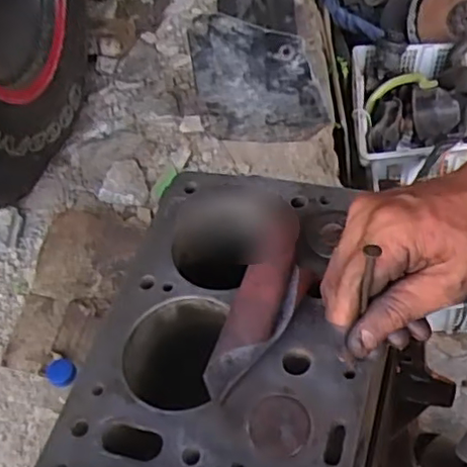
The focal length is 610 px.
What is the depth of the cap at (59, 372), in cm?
72.1
